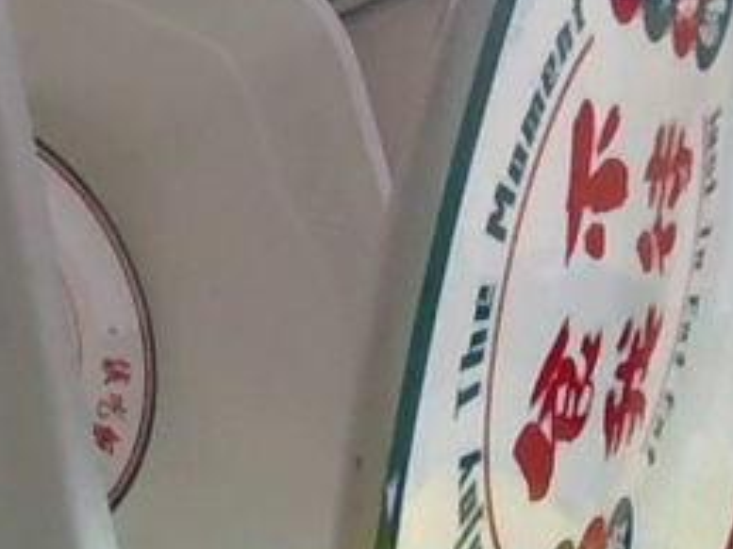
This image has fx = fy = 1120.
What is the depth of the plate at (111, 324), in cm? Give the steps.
Real size ≈ 13.1 cm
Edge pixels: (84, 183), (135, 473)
Apparent size = √((135 − 84)² + (473 − 183)²) = 294 px
Depth = focal length × real size / apparent size = 1120 × 13.1 / 294 = 49.9 cm
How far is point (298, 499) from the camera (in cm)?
47.1
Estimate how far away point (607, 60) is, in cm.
13.8
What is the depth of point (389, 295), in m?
0.076
